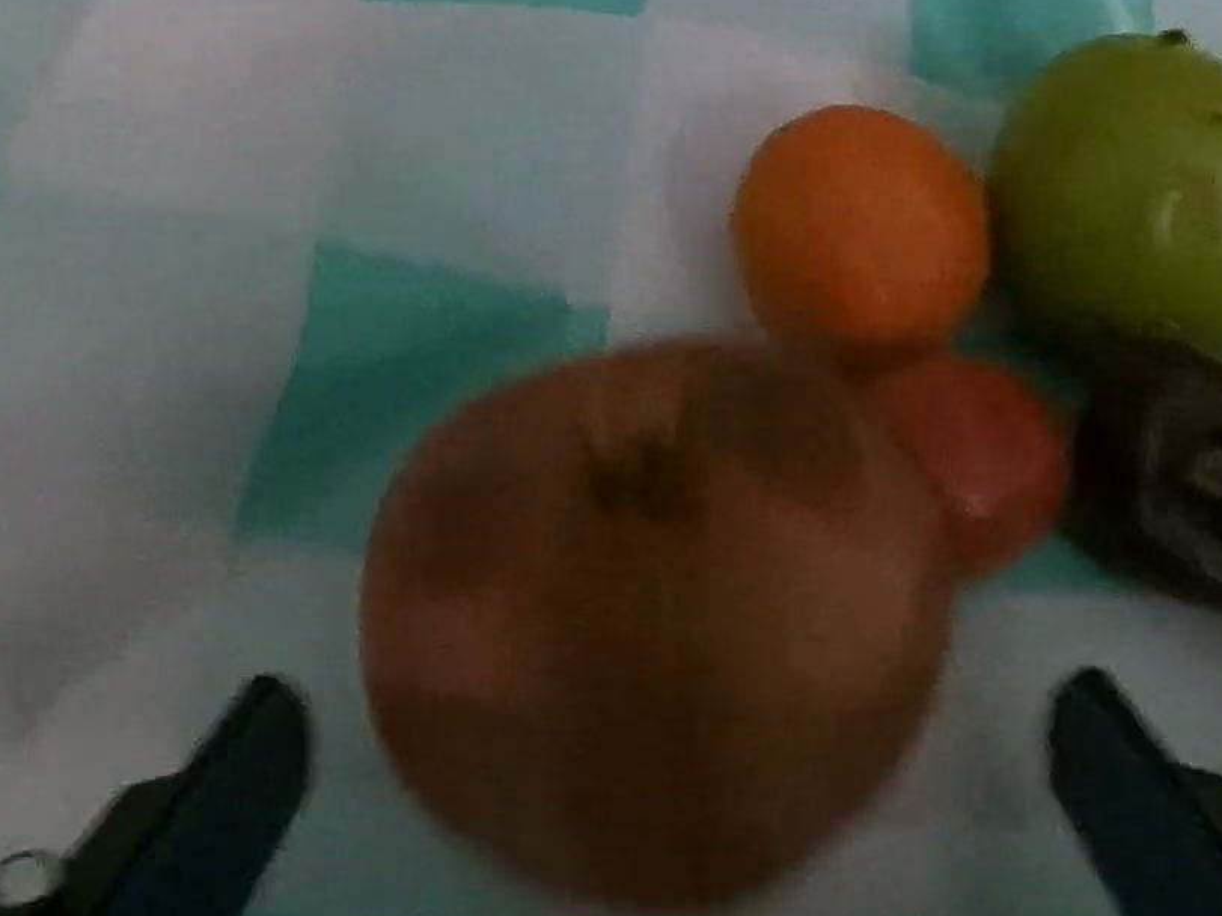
Q: If the robot grabbed the tomato at pixel (989,448) when it meant to grab the brown fruit at pixel (650,628), did it err to the right or left?
A: right
Q: A rope from the camera is just long enough to reach the brown fruit at pixel (650,628). Would it reach the tomato at pixel (989,448) too?
A: no
Q: Scanning the image from left to right, is the brown fruit at pixel (650,628) passed before the tomato at pixel (989,448)?
A: yes
Q: In a depth visualization where nearer surfaces are drawn brighter, which would appear brighter, the brown fruit at pixel (650,628) or the tomato at pixel (989,448)?
A: the brown fruit
